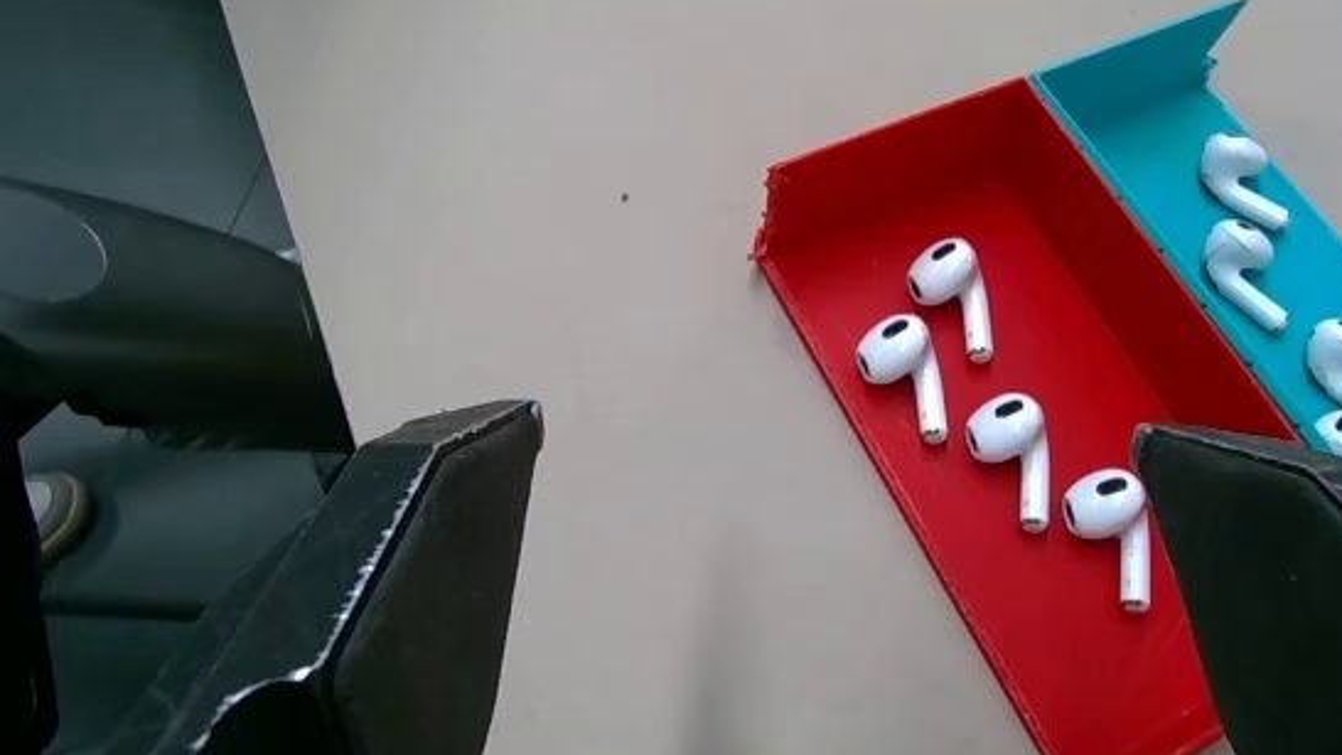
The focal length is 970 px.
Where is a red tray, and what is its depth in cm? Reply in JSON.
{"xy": [1099, 333], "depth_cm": 24.1}
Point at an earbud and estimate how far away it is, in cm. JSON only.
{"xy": [1008, 431], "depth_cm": 21.7}
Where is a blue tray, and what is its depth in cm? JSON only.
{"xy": [1139, 106], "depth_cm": 27.3}
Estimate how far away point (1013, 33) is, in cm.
28.5
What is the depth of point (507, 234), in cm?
23.9
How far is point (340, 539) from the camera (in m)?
0.066
